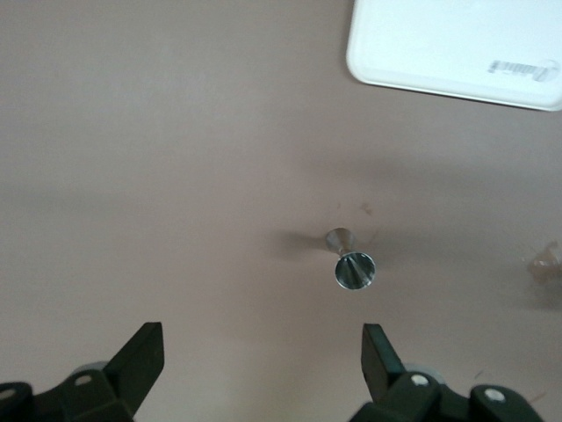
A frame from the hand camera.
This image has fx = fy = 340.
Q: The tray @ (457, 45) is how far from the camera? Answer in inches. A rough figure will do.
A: 17 inches
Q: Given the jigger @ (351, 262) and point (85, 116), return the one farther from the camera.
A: Point (85, 116)
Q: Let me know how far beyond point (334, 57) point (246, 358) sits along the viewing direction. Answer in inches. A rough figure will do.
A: 4 inches
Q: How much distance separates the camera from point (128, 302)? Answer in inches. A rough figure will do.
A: 21 inches
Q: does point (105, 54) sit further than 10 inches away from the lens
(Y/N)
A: Y
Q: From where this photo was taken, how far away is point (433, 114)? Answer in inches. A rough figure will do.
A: 18 inches
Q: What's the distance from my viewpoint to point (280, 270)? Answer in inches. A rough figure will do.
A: 20 inches
